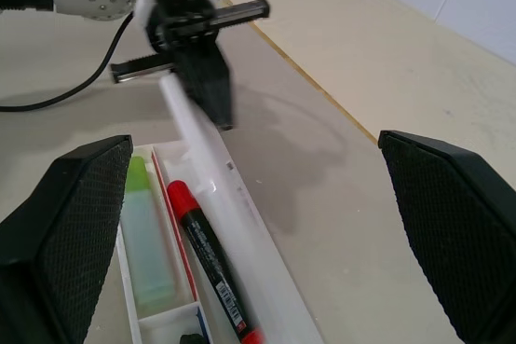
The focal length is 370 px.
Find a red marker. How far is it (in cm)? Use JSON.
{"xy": [205, 242], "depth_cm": 24.8}
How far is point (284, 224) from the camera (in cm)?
27.9
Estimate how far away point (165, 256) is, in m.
0.25
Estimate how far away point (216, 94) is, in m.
0.24
